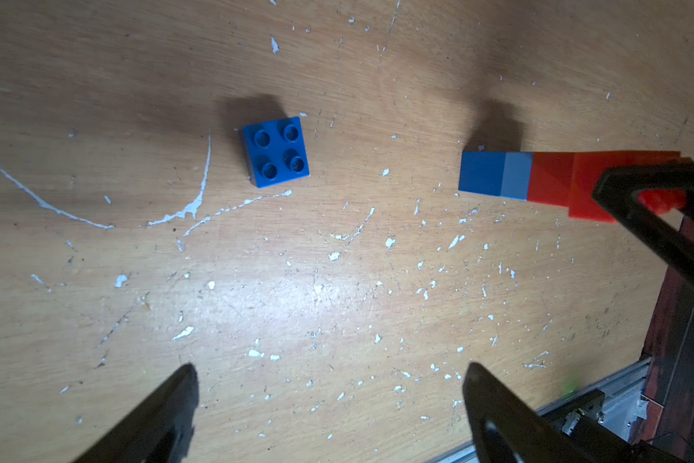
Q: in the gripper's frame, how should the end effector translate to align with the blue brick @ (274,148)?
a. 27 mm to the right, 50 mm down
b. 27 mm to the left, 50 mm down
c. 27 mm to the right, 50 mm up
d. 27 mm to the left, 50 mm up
d.
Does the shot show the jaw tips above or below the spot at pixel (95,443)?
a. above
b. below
a.
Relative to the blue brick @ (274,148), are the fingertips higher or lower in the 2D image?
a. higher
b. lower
b.
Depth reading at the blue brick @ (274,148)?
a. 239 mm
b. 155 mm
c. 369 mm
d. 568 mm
b.
